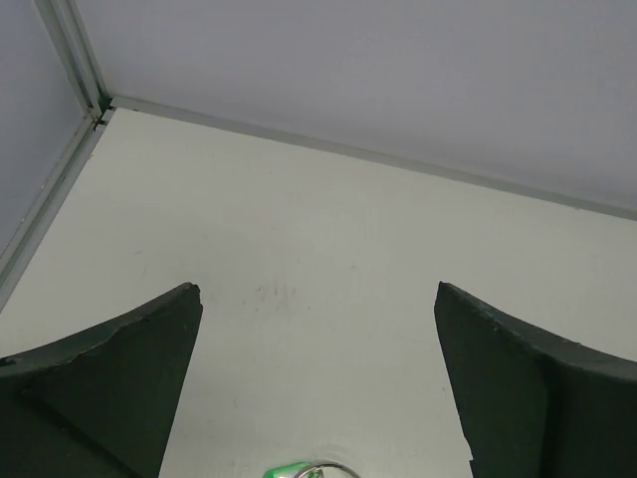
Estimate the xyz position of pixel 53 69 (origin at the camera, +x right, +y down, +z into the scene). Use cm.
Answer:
(-32.9, -21.5, 47.8)

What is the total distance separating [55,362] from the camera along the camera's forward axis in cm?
7.2

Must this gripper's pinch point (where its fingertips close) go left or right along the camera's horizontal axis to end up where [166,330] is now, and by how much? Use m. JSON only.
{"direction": "left", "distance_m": 0.045}

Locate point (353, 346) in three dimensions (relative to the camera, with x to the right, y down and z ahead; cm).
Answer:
(3.8, 11.3, 42.9)

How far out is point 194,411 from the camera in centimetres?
36.9

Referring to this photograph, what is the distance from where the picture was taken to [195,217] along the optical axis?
47.3 centimetres

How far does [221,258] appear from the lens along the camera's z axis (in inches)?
17.82

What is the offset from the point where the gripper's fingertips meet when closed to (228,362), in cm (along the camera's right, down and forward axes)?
(-9.2, 10.4, 24.8)

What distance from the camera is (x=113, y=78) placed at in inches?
21.12

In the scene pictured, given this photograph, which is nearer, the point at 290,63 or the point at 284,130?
the point at 290,63

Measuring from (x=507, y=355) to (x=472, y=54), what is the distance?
44.9 centimetres

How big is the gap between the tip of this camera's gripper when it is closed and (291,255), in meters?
0.324

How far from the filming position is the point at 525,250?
0.539 m

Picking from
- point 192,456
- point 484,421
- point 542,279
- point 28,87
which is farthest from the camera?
point 542,279

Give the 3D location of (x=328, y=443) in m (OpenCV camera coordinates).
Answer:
(0.010, 0.194, 0.376)

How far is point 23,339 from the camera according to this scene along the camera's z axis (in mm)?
373

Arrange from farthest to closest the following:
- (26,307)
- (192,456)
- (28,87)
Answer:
(28,87)
(26,307)
(192,456)

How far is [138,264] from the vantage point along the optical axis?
43.1 centimetres

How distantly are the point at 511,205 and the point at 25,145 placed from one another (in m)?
0.645

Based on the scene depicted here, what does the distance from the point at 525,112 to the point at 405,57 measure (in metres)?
0.179

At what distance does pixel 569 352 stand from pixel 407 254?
0.425 meters

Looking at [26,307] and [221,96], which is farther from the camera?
[221,96]

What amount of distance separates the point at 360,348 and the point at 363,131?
310 mm

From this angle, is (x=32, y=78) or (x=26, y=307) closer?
(x=26, y=307)

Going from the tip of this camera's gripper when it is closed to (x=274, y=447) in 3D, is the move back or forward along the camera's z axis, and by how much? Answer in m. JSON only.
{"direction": "forward", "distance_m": 0.217}

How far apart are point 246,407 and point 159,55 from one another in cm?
44.0

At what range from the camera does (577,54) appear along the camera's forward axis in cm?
42.9
